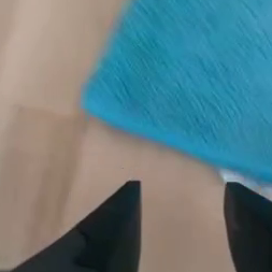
Relative to the camera, point (188, 84) sits at a depth of 6.1 in.
Relative to the camera, point (79, 208) sits at a depth of 6.0 in.
Relative to the camera, point (163, 184) sits at a depth of 6.0 in.
Relative to the camera, point (174, 220) sits at a depth of 5.8 in.
